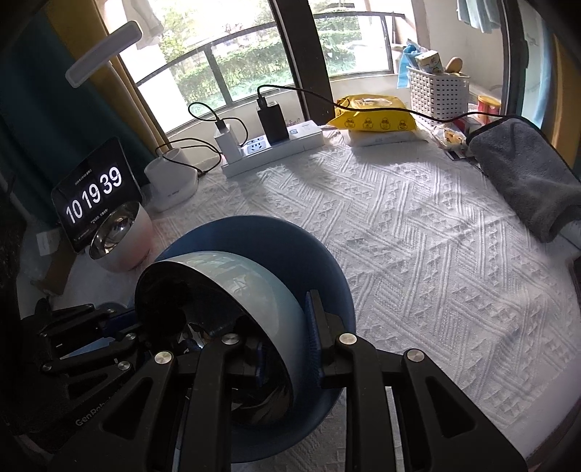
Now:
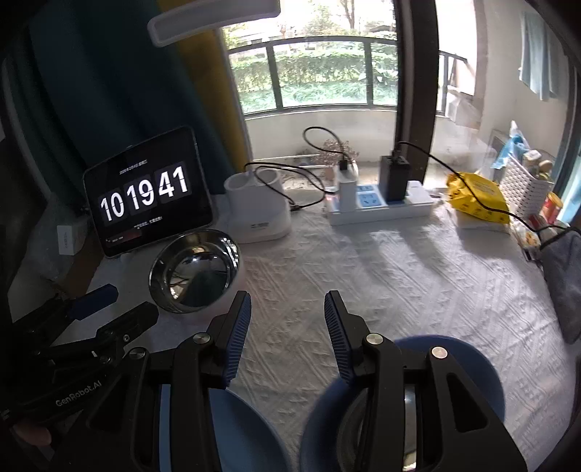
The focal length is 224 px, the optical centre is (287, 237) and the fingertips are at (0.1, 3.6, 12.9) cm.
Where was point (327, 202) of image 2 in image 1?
[222, 160]
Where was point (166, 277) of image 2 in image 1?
[102, 242]
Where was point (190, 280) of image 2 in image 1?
[119, 242]
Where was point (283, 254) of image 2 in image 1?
[187, 209]
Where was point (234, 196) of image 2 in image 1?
[151, 177]
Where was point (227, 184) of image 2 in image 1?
[146, 169]
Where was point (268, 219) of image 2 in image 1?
[179, 187]
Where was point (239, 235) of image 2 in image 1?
[160, 205]
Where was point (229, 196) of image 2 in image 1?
[150, 178]
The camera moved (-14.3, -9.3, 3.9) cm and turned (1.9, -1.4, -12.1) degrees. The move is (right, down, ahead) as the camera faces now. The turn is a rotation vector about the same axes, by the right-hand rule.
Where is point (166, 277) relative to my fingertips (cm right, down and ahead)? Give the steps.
Same point in image 1: (102, 242)
Lens distortion: too large to triangulate
Depth by eye ≈ 24.5 cm
Right of the camera ≈ -14.9 cm
Down from the camera ≈ 4.9 cm
Offset = (right, down, depth) - fingertips = (-14.9, 4.9, 24.5) - (0.1, 3.6, 12.9) = (-15.0, 1.3, 11.6) cm
Between the fingers? no
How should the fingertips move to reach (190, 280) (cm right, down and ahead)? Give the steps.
Same point in image 1: (119, 242)
Lens distortion: too large to triangulate
Depth by eye ≈ 25.3 cm
Right of the camera ≈ -11.8 cm
Down from the camera ≈ 5.2 cm
Offset = (right, down, depth) - fingertips = (-11.8, 5.2, 25.3) - (0.1, 3.6, 12.9) = (-11.9, 1.6, 12.4) cm
Between the fingers? no
